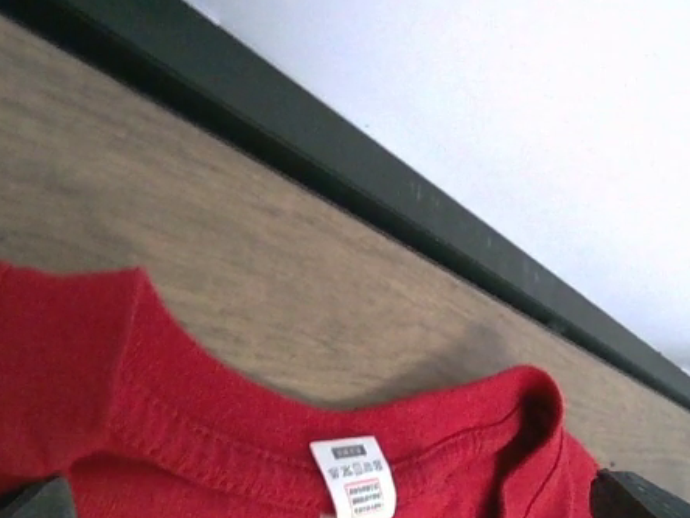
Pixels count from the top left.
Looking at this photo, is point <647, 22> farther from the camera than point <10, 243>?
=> yes
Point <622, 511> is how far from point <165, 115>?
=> 10.7cm
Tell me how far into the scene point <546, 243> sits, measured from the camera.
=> 27.8cm
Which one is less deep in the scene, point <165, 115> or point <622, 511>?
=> point <622, 511>
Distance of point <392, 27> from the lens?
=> 15.7cm
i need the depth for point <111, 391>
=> 9.6cm
